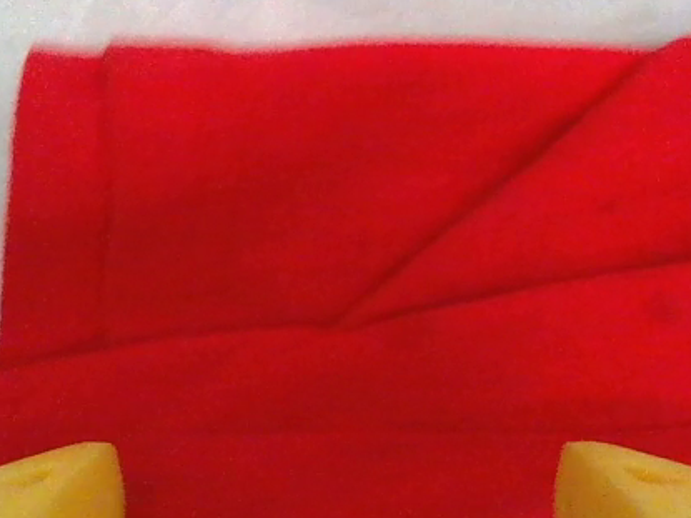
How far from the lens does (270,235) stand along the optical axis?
11.9 centimetres

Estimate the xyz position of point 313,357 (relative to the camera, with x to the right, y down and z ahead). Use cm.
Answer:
(-0.6, 1.8, 12.2)

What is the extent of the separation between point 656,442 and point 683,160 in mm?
59

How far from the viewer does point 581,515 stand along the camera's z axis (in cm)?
8.7

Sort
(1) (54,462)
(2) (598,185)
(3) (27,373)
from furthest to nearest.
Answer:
(2) (598,185)
(3) (27,373)
(1) (54,462)

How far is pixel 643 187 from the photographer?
13.4cm

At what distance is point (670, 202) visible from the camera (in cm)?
13.6

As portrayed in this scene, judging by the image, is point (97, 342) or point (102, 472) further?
point (97, 342)

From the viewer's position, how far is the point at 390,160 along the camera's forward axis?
12.3 centimetres

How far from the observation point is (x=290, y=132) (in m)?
0.117

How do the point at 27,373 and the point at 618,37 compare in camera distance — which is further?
the point at 618,37

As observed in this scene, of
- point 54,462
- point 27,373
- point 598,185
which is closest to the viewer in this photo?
point 54,462

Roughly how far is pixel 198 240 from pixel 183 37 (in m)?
0.036

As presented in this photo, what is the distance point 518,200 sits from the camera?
128 millimetres

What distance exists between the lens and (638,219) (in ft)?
0.442

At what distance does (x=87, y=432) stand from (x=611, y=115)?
0.115 m

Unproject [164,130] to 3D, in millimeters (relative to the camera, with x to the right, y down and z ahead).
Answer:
(-31, -22, 112)

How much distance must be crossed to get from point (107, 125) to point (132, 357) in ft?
0.132

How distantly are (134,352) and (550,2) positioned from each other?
105 millimetres

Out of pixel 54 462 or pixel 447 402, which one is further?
pixel 447 402

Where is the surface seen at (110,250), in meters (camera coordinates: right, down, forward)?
(-0.041, -0.001, 0.112)

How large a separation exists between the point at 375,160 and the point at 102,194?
0.161 feet

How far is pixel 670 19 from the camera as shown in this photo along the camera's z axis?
13.7cm
